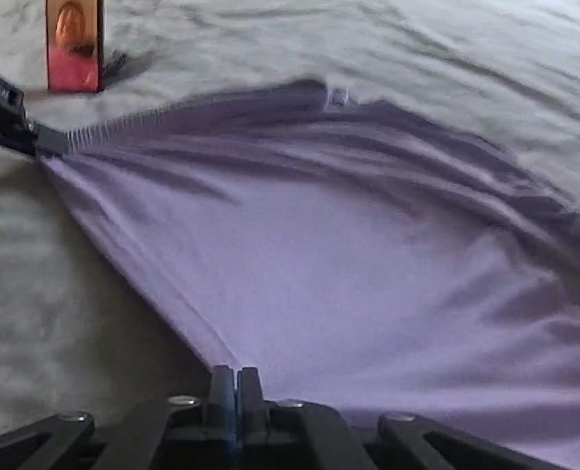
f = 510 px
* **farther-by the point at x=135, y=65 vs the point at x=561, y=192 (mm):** 172
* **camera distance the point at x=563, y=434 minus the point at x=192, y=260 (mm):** -91
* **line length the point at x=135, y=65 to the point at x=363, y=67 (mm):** 229
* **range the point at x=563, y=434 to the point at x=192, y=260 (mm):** 181
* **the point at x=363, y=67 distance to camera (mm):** 472
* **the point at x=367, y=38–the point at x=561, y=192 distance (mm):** 321
